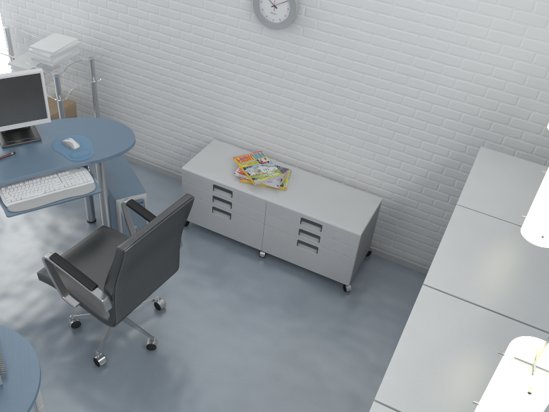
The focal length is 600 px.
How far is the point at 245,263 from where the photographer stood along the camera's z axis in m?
3.91

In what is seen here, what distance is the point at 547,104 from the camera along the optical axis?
10.2ft

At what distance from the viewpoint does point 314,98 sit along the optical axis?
3.70 m

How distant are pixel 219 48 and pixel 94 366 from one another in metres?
2.05

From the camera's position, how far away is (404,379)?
6.27ft

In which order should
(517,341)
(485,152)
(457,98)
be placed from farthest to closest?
1. (457,98)
2. (485,152)
3. (517,341)

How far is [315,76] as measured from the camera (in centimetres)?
361

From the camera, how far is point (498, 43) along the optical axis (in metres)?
3.05

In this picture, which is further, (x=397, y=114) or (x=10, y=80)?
(x=397, y=114)

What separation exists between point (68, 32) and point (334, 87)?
2051 mm

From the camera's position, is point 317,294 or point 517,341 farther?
point 317,294

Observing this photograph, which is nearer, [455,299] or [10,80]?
[455,299]

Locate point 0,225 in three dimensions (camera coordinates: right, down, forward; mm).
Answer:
(-1827, 133, 3982)

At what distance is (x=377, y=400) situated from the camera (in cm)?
184

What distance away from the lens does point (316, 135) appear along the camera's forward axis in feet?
12.6

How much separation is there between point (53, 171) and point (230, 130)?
4.22 feet

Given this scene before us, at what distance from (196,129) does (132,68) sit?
620mm

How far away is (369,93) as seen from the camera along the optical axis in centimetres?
351

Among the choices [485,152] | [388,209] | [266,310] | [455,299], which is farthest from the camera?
[388,209]

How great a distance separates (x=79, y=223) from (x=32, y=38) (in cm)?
142

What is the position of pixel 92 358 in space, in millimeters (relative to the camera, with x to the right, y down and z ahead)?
(-981, 824, 3228)

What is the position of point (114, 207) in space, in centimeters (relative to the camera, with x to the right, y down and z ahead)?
(-99, 1, 370)

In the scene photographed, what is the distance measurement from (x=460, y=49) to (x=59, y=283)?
2.37 m
